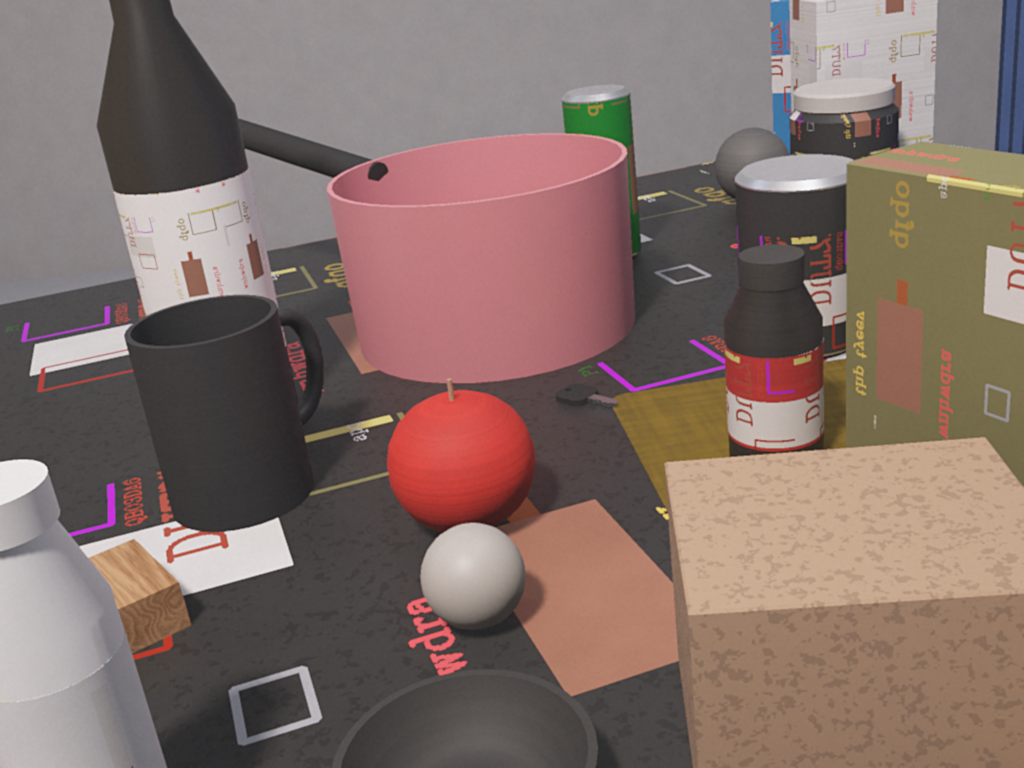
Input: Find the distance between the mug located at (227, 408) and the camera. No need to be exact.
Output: The z-distance from the camera to the mug located at (227, 408) is 53 cm.
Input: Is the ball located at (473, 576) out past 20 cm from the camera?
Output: yep
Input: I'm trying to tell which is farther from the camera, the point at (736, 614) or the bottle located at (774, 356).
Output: As for the point at (736, 614) and the bottle located at (774, 356), the farther away is the bottle located at (774, 356).
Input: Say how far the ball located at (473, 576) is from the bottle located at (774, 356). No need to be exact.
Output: Measured point to point, the ball located at (473, 576) and the bottle located at (774, 356) are 18 cm apart.
